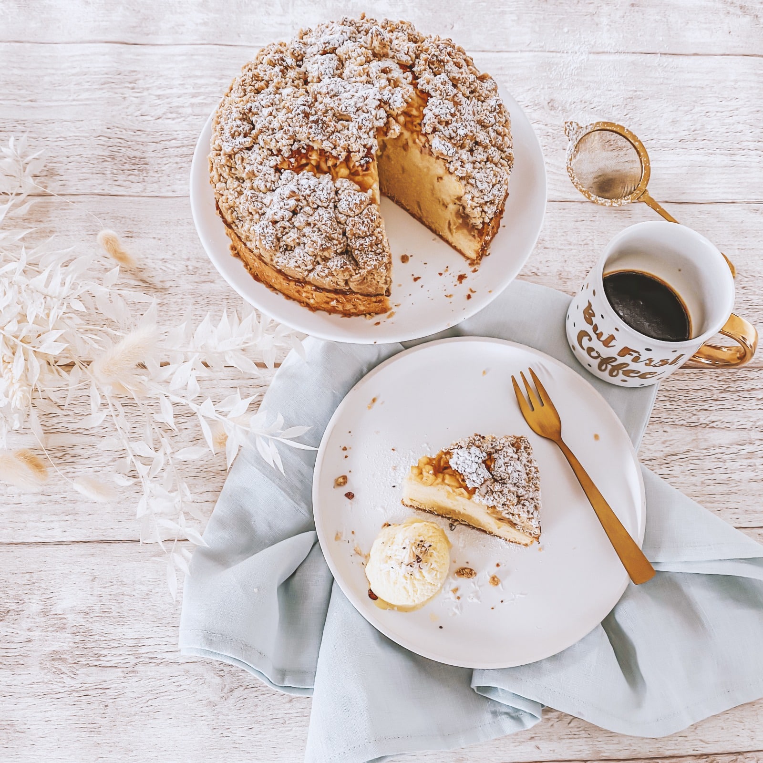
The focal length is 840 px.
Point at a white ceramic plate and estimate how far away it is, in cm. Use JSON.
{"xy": [410, 241], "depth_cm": 51.4}
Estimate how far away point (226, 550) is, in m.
0.513
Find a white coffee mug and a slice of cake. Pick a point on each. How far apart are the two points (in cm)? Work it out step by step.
White coffee mug: pixel (691, 288), depth: about 51.2 cm
Slice of cake: pixel (480, 486), depth: about 49.4 cm
Gap in the image plane: about 17.6 cm
Depth gap = 51.2 - 49.4 = 1.8 cm
Total distance = sqrt(gap in the image plane^2 + depth gap^2) = sqrt(17.6^2 + 1.8^2) = 17.7 cm
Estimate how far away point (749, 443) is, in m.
0.553
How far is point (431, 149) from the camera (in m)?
0.468
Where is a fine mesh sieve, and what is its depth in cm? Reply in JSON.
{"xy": [612, 166], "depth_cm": 56.4}
